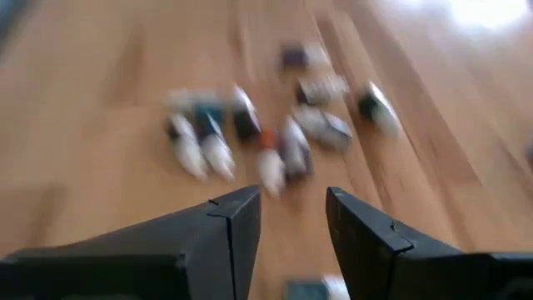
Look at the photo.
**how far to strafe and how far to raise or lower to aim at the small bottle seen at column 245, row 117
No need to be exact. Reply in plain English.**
Slide 31 millimetres left and 5 millimetres up.

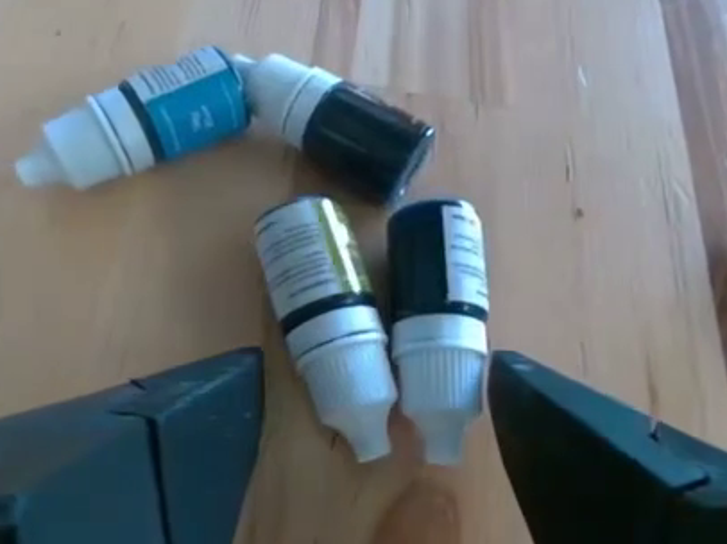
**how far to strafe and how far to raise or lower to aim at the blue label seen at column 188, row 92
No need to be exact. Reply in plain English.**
Slide 40 millimetres left and 49 millimetres up.

